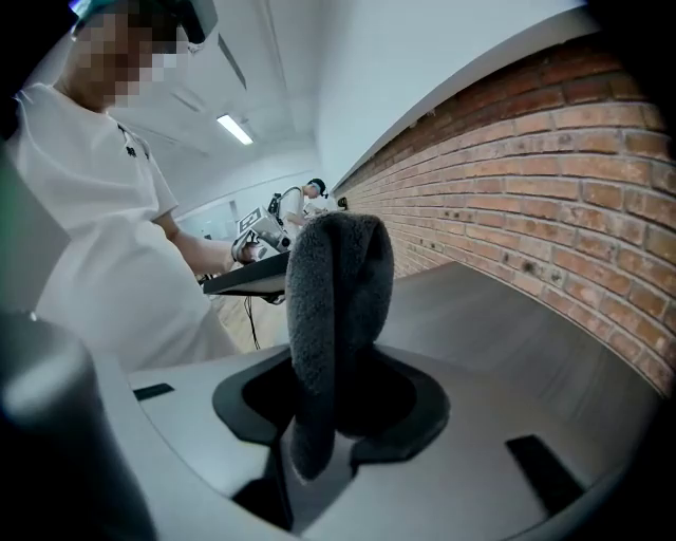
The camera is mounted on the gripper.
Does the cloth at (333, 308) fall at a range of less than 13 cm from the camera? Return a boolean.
true
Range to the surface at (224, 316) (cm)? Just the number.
216.6
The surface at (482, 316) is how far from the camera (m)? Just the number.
0.341
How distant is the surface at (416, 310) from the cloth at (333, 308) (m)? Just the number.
0.469
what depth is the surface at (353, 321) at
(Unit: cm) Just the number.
8.0
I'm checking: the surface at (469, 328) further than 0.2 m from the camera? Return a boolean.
true
